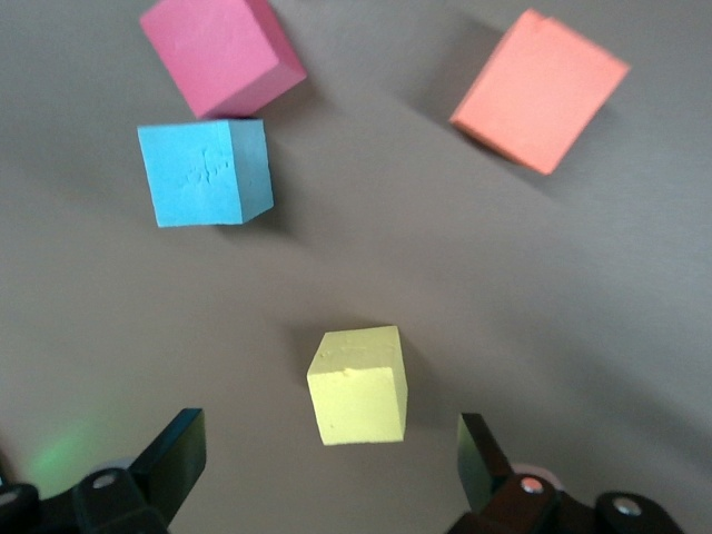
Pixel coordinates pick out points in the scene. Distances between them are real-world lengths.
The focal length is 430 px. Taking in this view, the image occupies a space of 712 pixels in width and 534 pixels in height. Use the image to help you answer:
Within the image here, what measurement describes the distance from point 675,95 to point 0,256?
0.526 m

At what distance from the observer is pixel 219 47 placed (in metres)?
0.236

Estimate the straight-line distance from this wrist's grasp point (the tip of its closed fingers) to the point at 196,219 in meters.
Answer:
0.169

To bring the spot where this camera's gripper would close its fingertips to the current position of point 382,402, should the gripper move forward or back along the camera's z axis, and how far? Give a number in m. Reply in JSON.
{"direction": "forward", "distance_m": 0.125}

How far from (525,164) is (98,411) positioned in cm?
43.0

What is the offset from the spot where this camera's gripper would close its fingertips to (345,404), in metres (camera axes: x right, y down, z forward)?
(0.001, 0.028, 0.129)

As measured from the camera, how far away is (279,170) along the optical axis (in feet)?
1.027

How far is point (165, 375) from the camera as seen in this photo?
15.20 inches

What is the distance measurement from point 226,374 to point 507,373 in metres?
0.237

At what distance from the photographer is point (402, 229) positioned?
0.315 m

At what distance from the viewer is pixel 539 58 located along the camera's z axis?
22.0cm

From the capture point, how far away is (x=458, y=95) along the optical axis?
282mm

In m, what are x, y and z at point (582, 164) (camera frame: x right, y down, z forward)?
(0.148, -0.072, 0.285)

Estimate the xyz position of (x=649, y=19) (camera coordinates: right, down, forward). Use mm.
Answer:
(173, -151, 256)

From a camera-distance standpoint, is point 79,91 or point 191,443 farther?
point 79,91

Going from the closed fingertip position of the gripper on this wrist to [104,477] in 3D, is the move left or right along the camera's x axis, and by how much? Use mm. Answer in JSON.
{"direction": "left", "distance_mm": 52}

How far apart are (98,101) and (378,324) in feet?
0.879

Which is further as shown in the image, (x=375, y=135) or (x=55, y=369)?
(x=55, y=369)

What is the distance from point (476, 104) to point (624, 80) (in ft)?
0.373

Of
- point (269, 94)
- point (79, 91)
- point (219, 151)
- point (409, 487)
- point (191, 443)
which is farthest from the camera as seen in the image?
point (409, 487)

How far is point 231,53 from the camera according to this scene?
0.776ft

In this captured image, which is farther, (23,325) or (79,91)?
(23,325)

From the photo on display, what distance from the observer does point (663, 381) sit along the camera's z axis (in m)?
0.324

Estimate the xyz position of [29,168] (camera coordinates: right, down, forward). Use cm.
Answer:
(-26.2, -8.2, 34.0)

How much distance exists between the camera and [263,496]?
0.417 m

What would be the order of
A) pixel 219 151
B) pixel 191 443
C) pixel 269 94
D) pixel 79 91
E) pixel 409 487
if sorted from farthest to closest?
pixel 409 487 → pixel 79 91 → pixel 269 94 → pixel 219 151 → pixel 191 443

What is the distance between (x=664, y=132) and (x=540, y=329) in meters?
0.154
